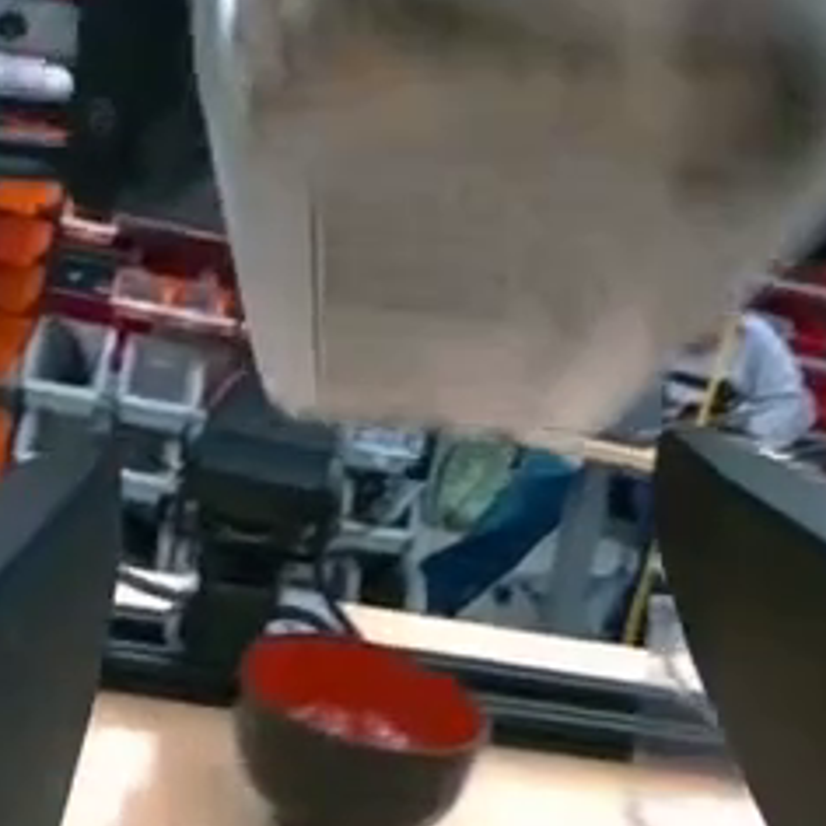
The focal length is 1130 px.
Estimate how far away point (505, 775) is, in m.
0.599
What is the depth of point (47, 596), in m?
0.083
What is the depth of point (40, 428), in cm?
230.3
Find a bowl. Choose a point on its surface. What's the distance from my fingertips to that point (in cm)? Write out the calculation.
Where the fingertips would meet: pixel (386, 471), depth: about 10.9 cm
Bowl: pixel (351, 680), depth: about 55.1 cm
Ahead = object depth - fingertip depth = 55.1 - 10.9 = 44.2 cm
Right of the fingertips: about 2.6 cm
Down from the fingertips: about 17.8 cm
Straight-line distance = sqrt(ahead^2 + right^2 + down^2) = sqrt(44.2^2 + 2.6^2 + 17.8^2) = 47.7 cm
